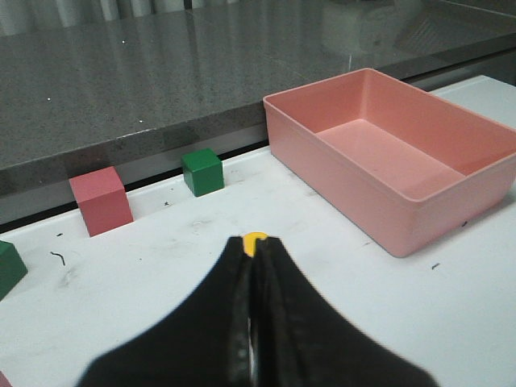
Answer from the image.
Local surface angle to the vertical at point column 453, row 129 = 2°
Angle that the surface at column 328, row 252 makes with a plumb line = 90°
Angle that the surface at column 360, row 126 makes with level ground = 2°
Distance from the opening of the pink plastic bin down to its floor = 9.7 cm
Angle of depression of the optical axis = 38°
